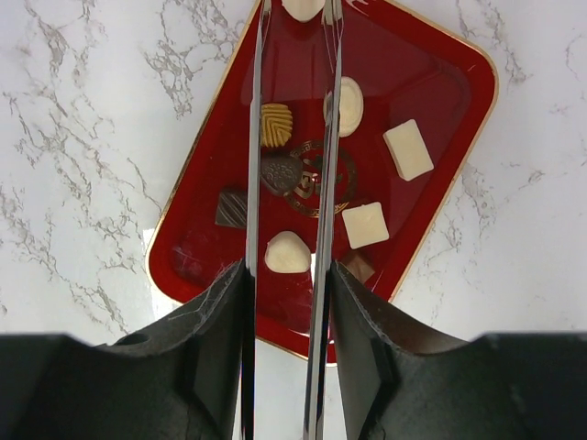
viewer distance to point column 570, row 226 (cm) = 27
point column 65, row 177 range from camera (cm) = 25
point column 114, row 249 depth (cm) = 26
point column 486, row 263 z-depth (cm) = 27
point column 161, row 147 depth (cm) = 25
point column 114, row 249 → point column 442, row 93 length (cm) = 26
